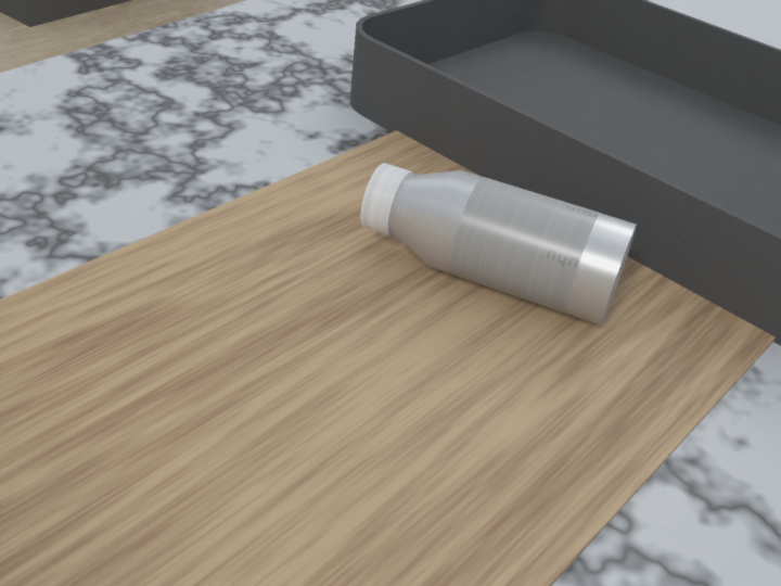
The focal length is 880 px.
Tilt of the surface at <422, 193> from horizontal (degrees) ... 40
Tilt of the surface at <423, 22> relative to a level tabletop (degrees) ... 90
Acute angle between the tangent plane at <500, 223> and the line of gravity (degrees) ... 47
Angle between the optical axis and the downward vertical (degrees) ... 52
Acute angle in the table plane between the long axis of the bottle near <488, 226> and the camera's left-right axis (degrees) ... 24
